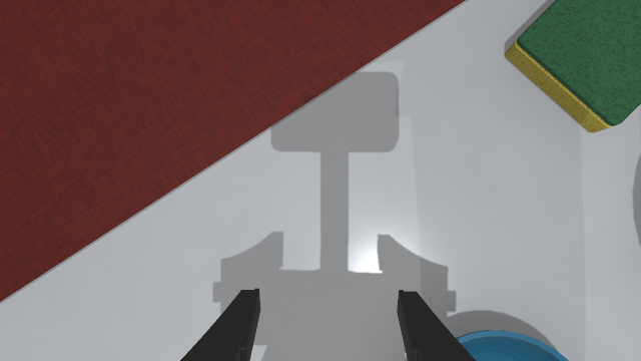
the sponge seen at (584, 58) horizontal side vs hand = right
the sponge seen at (584, 58) height off gripper centerline, wrist view (cm; positive means down) = -7.9
